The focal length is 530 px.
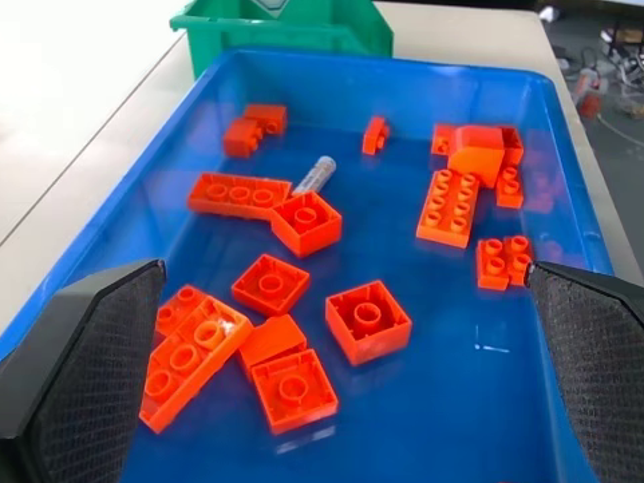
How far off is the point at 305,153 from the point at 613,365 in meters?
0.318

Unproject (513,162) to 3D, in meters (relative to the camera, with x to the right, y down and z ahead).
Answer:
(0.126, -0.052, 0.353)

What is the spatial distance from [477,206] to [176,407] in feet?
0.722

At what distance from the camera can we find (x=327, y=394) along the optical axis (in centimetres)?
22.5

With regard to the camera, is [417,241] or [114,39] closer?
[417,241]

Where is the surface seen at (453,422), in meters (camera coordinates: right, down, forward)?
(0.057, 0.079, 0.232)

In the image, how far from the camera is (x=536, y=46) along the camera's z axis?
58.5 cm

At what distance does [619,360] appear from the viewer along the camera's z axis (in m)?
0.076

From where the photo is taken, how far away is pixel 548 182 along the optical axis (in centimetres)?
29.9

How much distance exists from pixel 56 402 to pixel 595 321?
7.7 cm

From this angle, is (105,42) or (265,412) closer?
(265,412)

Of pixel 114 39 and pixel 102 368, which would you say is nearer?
pixel 102 368

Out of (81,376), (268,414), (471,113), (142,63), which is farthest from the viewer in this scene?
(142,63)

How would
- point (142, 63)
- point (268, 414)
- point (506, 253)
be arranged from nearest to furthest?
point (268, 414) < point (506, 253) < point (142, 63)

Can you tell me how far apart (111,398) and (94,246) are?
170 mm

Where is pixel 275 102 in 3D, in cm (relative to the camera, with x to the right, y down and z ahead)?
(-3.6, -10.6, 40.3)

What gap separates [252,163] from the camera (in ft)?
1.211

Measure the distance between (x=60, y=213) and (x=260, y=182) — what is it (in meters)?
0.133

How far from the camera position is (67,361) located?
0.063 m

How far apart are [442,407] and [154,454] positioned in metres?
0.125

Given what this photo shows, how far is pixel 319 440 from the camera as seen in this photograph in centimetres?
22.3

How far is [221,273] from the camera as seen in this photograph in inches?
11.42

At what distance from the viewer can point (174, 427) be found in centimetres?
22.3
